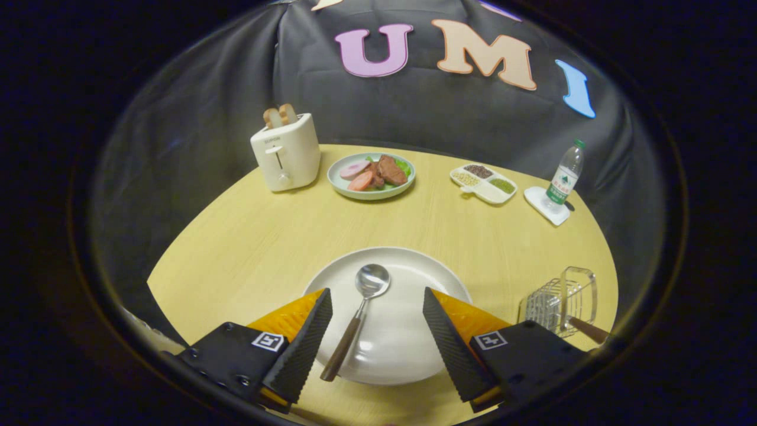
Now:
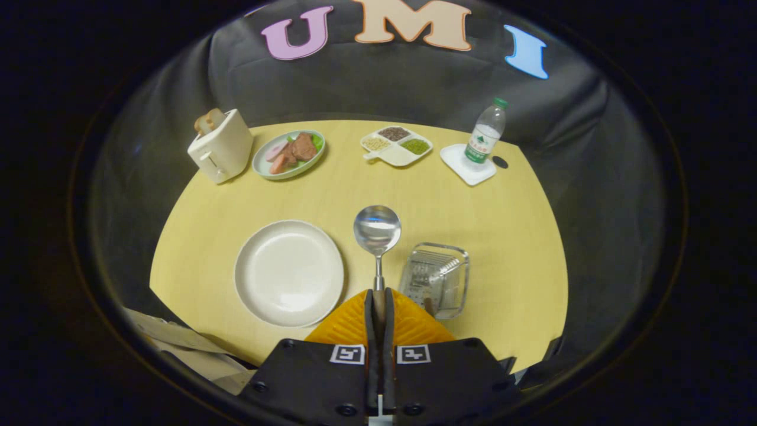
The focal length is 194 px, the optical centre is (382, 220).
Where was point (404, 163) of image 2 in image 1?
[500, 201]
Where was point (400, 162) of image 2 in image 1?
[495, 199]
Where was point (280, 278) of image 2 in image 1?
[370, 321]
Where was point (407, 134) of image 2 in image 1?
[490, 172]
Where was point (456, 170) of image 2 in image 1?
[540, 210]
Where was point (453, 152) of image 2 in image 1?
[534, 194]
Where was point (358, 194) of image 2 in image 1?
[458, 227]
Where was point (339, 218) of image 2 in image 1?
[445, 251]
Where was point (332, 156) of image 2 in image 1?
[420, 185]
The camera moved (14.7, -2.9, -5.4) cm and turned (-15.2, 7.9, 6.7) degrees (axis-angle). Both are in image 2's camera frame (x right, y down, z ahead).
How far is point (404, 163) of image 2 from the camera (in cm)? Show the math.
Match in image 1: (500, 201)
Lens distortion: too large to triangulate
Depth ≈ 44.0 cm
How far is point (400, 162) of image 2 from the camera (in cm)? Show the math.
Match in image 1: (495, 199)
Lens distortion: too large to triangulate
Depth ≈ 44.3 cm
